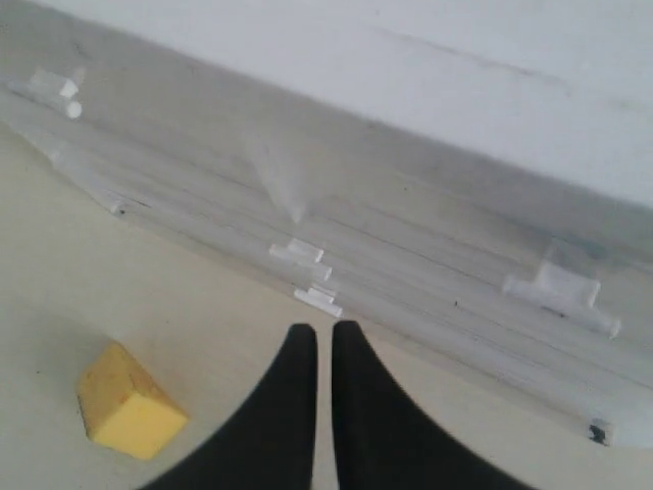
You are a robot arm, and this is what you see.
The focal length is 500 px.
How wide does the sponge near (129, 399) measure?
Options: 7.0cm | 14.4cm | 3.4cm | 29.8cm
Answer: 7.0cm
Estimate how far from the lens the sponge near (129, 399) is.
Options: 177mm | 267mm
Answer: 267mm
